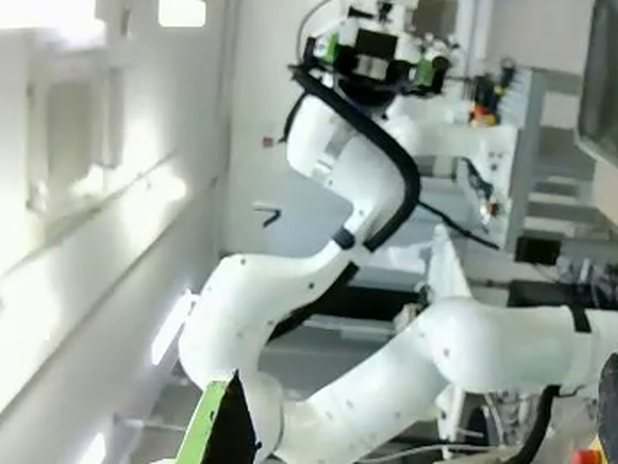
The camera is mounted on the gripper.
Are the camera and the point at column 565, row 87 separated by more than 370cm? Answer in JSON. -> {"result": false}
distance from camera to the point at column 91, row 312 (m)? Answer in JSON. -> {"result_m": 3.557}
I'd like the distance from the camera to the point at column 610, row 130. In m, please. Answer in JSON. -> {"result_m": 0.825}
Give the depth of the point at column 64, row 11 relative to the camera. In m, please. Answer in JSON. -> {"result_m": 2.897}
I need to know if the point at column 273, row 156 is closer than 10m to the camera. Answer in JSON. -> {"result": true}
